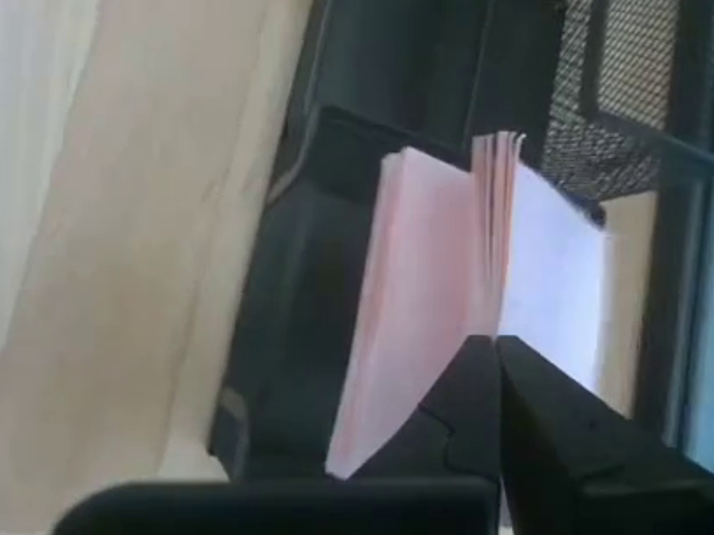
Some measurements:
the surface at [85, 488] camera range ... 176 millimeters.
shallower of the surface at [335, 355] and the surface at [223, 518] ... The surface at [223, 518].
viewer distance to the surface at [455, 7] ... 218 millimeters.
